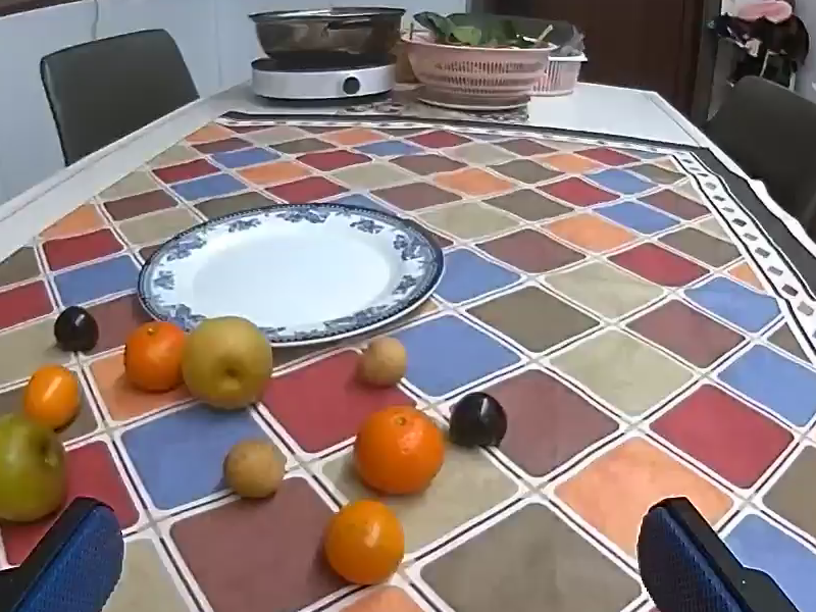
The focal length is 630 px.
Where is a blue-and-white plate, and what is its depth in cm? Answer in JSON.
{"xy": [317, 272], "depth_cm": 45.4}
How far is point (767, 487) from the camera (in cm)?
26.4
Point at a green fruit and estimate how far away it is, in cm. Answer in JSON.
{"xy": [16, 461], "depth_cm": 23.1}
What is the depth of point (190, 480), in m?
0.28
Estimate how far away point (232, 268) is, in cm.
45.7
